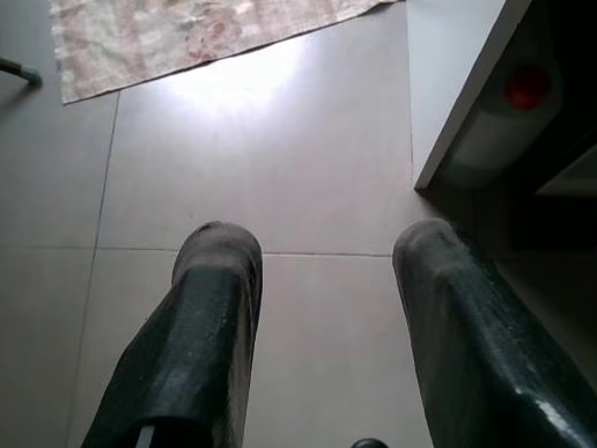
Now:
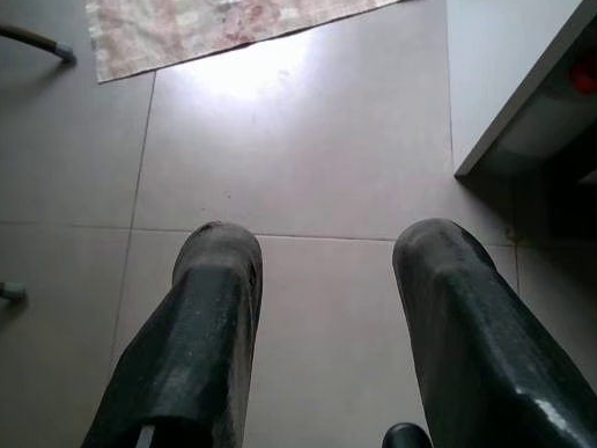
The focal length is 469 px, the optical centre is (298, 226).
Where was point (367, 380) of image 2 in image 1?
[329, 397]
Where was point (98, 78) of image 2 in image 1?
[63, 99]
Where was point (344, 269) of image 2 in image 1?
[305, 285]
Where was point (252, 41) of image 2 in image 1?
[214, 58]
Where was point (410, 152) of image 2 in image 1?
[371, 166]
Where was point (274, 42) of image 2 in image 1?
[236, 59]
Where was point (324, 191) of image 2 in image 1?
[286, 207]
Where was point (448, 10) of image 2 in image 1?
[408, 22]
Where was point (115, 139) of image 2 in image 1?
[79, 160]
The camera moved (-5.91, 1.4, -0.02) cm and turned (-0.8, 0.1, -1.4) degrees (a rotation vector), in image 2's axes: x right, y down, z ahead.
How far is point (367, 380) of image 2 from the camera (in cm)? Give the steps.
Match in image 1: (329, 397)
Lens distortion: small
Corrected for the turn = (329, 397) rotated by (0.8, -0.1, 1.4) degrees = (324, 390)
Disparity in x = 324 − 367 = -43 px
Pixels from centre = 324 − 298 = 26 px
Depth = (focal length × move right − pixels from centre × move ahead) / disparity = (469 × (-5.91) − 26 × (-0.02)) / (-43) = (-2771.79 − (-0.52)) / (-43) = -2771.27 / (-43) = 64.4 cm
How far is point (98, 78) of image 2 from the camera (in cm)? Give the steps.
Match in image 1: (63, 99)
Lens distortion: small
Corrected for the turn = (63, 99) rotated by (0.8, -0.1, 1.4) degrees = (64, 86)
Disparity in x = 64 − 98 = -34 px
Pixels from centre = 64 − 298 = -234 px
Depth = (focal length × move right − pixels from centre × move ahead) / disparity = (469 × (-5.91) − (-234) × (-0.02)) / (-34) = (-2771.79 − 4.68) / (-34) = -2776.47 / (-34) = 81.7 cm
